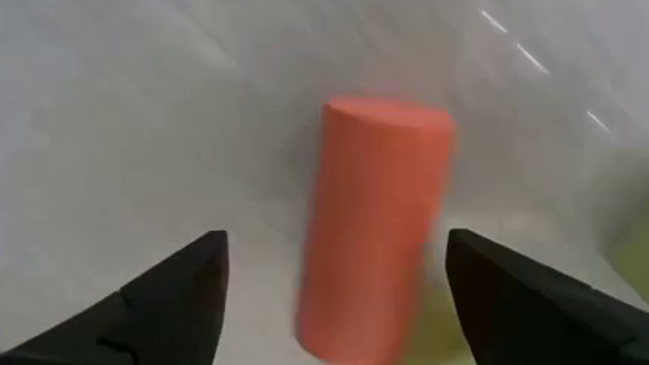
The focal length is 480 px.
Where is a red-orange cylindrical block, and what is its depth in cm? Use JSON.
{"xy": [386, 146], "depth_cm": 9.9}
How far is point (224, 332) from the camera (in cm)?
14.7
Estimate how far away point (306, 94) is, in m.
0.12
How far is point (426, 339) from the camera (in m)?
0.12
